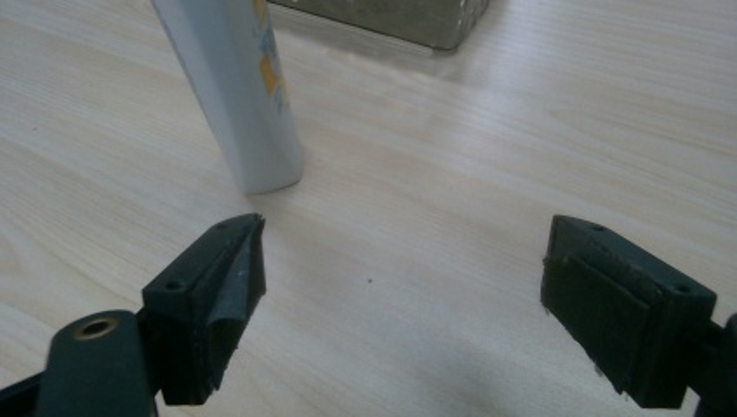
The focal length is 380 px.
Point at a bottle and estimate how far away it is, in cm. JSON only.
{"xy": [218, 30], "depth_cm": 10.9}
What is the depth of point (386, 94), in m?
0.215
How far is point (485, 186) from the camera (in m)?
0.178
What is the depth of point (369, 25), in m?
0.243
